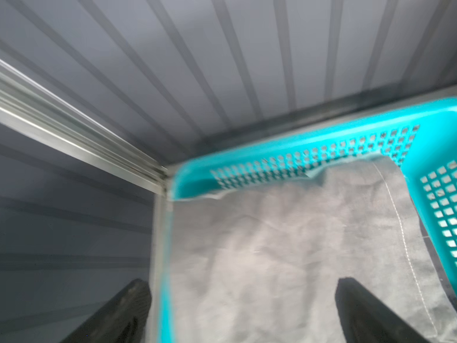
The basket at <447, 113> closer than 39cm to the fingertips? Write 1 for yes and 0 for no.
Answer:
1
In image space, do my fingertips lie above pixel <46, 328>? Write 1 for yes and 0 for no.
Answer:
1
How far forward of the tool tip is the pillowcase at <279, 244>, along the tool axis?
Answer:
10.1cm
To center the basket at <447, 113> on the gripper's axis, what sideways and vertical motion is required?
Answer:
right by 20.4cm and up by 5.2cm
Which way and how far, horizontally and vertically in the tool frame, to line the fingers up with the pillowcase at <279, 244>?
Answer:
right by 4.4cm and down by 7.6cm
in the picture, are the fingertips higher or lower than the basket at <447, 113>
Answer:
lower
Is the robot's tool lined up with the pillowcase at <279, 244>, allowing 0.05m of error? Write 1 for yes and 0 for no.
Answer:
0
